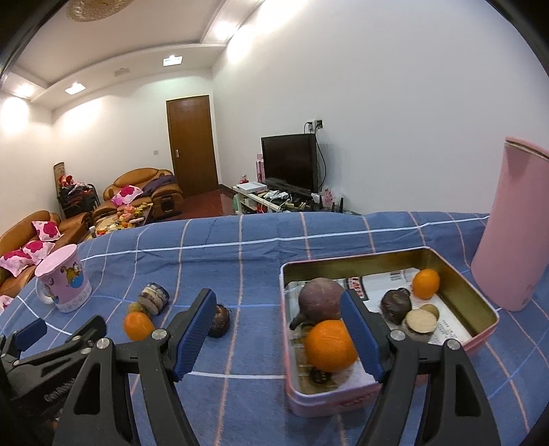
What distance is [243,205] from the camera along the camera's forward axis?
7.650 ft

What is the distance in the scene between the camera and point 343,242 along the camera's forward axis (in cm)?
27.2

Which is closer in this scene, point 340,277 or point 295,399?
point 295,399

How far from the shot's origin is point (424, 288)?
19.4 cm

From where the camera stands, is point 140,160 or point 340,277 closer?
point 340,277

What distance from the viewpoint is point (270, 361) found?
166mm

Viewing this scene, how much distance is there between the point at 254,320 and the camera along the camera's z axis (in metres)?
0.21

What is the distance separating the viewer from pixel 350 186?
4.556 feet

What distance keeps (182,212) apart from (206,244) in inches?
127.49

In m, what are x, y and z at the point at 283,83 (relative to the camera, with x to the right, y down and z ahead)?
(0.066, -1.470, 1.638)

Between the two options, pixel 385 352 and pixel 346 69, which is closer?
pixel 385 352

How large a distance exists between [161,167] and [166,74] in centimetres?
199.6

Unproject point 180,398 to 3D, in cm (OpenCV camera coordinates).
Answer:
(-8.2, 13.7, 12.5)

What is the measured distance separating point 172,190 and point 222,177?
1.45m

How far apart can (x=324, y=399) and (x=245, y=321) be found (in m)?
0.13

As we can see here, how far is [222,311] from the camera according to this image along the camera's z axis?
0.20 metres

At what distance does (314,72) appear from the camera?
128.1cm
